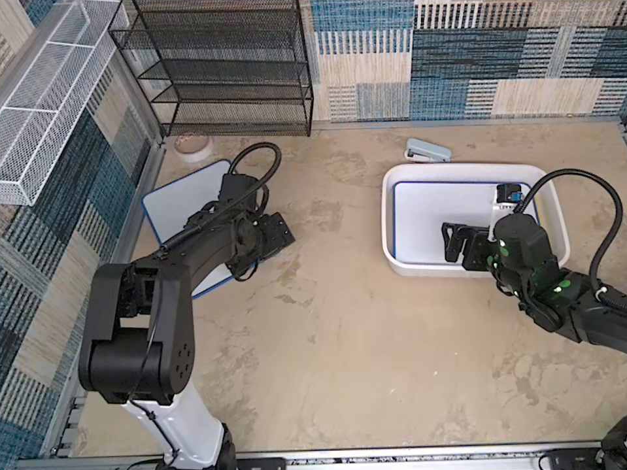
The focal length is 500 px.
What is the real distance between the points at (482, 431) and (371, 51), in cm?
78.1
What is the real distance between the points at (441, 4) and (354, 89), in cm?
29.0
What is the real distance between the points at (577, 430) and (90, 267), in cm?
93.6
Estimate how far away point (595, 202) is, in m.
1.083
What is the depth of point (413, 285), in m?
0.947
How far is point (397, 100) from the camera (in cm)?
122.0
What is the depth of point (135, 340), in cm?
49.0
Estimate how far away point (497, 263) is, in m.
0.746
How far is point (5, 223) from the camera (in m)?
0.764
